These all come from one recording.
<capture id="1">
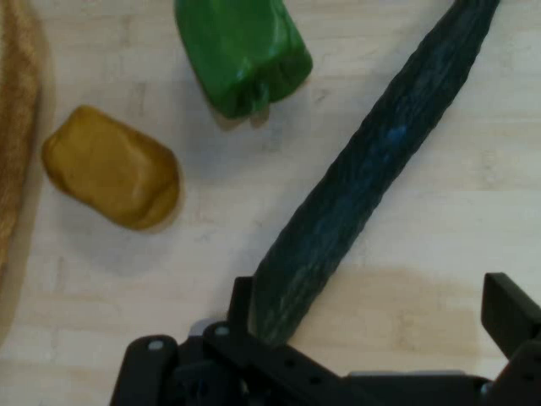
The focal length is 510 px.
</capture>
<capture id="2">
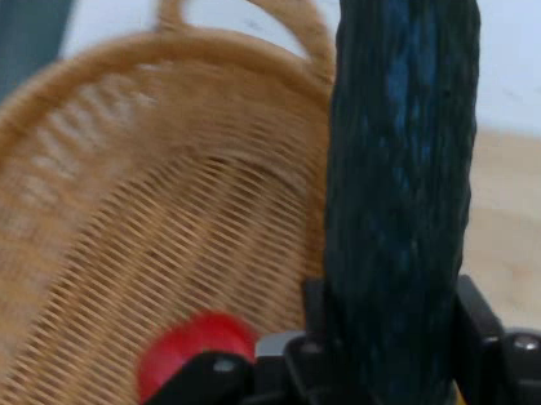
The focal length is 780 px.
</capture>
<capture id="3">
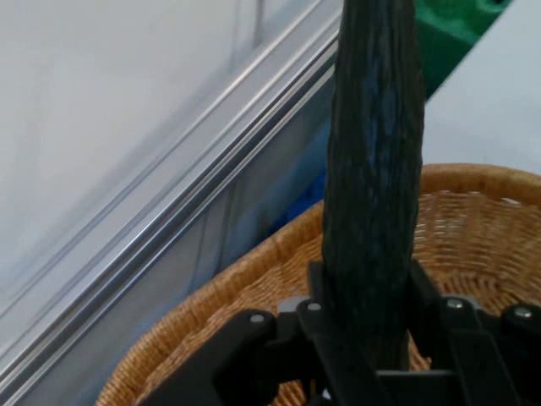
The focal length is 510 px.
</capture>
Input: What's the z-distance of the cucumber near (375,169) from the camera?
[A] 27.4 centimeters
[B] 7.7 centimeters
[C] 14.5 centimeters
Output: C
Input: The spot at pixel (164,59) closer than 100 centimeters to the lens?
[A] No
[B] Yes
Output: B
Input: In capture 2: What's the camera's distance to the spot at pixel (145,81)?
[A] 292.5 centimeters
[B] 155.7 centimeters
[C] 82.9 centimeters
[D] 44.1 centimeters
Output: D
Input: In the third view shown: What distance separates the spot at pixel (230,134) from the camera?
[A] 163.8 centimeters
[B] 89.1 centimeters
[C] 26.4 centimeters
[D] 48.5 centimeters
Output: D
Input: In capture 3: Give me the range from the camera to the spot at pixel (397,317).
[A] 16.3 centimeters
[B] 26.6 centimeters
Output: A
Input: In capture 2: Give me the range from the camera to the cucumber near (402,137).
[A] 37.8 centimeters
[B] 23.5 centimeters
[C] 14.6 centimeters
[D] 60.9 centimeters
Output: C
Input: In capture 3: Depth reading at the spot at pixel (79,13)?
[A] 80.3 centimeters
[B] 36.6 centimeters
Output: B
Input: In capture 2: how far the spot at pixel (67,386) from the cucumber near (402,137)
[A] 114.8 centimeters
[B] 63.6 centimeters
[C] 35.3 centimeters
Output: C
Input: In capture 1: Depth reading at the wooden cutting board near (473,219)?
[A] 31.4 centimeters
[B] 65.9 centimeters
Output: A
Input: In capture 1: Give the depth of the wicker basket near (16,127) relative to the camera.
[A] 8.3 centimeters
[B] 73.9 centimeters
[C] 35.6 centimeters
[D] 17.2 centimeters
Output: C
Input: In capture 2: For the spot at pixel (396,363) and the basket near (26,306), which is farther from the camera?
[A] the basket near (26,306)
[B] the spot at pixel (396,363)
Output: A
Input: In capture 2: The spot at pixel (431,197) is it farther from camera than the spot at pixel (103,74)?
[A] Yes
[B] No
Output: B
